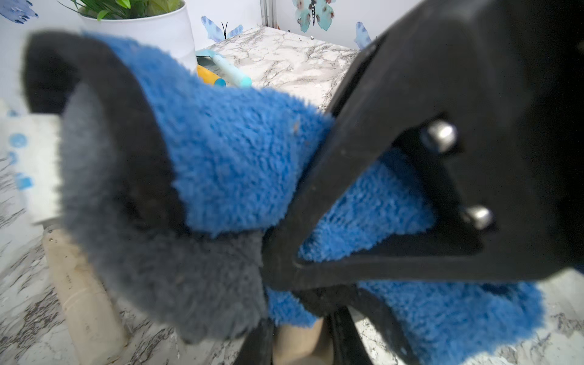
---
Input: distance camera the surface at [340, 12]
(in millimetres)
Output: around 551mm
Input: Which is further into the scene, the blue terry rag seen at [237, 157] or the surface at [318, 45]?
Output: the surface at [318, 45]
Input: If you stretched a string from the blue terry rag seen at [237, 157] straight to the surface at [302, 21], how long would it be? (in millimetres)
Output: around 731mm
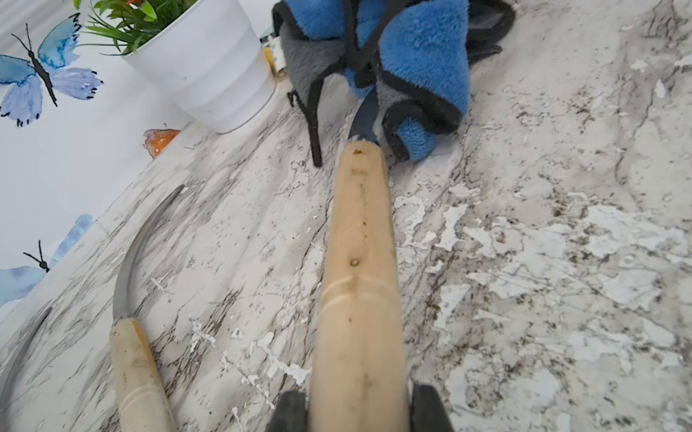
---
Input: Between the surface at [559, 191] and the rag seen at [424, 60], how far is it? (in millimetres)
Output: around 86mm
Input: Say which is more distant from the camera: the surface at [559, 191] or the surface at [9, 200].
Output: the surface at [9, 200]
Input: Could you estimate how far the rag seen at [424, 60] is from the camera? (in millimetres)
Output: around 199mm
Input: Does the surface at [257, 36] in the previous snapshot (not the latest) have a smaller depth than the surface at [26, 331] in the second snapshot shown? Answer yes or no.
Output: no
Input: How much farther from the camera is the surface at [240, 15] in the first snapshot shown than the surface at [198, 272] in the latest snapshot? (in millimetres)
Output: 270mm
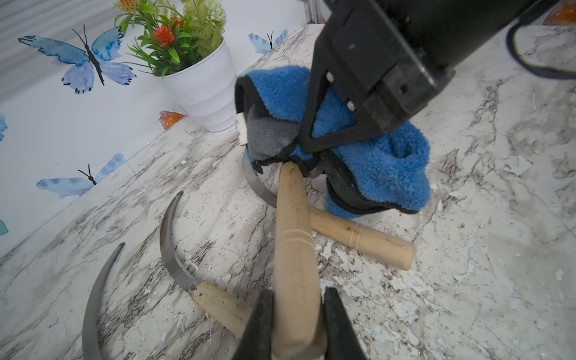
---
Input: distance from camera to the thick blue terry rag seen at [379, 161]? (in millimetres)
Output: around 119mm
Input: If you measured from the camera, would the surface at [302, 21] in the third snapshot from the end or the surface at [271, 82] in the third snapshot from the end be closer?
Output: the surface at [271, 82] in the third snapshot from the end
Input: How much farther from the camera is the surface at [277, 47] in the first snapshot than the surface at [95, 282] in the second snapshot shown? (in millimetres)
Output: 131mm
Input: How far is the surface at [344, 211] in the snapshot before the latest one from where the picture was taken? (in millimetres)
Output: around 137mm
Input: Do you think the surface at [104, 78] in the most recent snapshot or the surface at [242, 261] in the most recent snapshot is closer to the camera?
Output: the surface at [242, 261] in the most recent snapshot
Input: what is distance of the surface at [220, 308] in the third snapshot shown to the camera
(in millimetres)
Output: around 183mm
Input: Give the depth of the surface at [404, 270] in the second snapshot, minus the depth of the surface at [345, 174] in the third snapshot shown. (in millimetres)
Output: 64mm
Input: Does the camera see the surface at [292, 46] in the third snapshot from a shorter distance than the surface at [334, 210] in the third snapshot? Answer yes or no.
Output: no
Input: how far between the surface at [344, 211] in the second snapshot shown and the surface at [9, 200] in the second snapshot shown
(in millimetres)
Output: around 514mm
